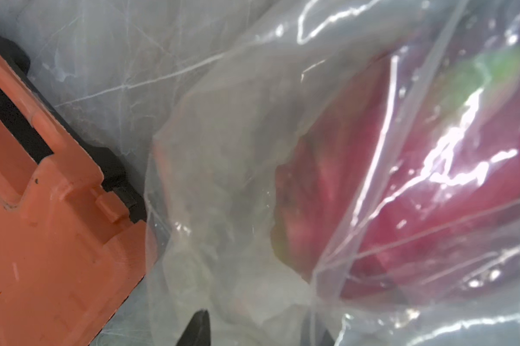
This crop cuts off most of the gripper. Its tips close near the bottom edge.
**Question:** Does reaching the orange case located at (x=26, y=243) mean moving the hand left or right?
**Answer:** left

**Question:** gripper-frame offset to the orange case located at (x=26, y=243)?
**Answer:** left 15.3 centimetres, then down 4.4 centimetres, then forward 9.1 centimetres

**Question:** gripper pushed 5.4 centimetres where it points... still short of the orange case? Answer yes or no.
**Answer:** yes

